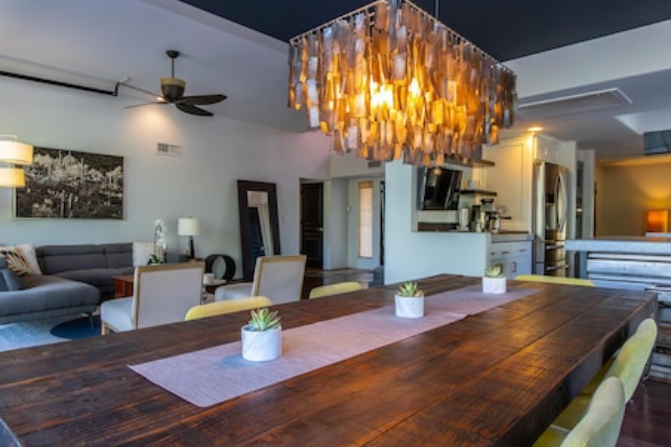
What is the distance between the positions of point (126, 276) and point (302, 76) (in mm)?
3482

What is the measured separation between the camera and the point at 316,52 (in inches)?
81.9

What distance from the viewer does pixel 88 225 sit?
6.08 m

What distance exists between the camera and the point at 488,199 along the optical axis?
6.43 meters

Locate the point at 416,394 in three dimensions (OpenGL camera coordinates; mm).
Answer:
(185, -394, -1025)

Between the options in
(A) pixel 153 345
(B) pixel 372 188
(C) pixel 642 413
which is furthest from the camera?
(B) pixel 372 188

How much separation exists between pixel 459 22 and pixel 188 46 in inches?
107

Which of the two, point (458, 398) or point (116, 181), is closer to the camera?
point (458, 398)

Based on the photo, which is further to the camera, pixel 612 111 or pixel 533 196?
pixel 533 196

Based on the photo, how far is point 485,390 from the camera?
106 centimetres

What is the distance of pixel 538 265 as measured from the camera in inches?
243

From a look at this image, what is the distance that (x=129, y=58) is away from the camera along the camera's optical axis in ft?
16.6

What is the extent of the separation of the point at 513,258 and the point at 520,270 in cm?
29

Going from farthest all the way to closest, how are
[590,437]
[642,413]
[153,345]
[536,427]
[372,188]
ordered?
[372,188] → [642,413] → [153,345] → [536,427] → [590,437]

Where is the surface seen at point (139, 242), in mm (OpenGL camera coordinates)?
(-2883, -281, -6476)

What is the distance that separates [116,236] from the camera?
250 inches

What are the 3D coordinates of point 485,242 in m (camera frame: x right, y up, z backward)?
(1.58, -0.21, -4.88)

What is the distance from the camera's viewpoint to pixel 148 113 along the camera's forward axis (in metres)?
6.70

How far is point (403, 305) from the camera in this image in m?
1.84

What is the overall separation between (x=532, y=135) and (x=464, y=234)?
2.14 m

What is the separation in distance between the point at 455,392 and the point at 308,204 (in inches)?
362

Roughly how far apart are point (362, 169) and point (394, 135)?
6913 millimetres

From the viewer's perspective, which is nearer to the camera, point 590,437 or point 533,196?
point 590,437
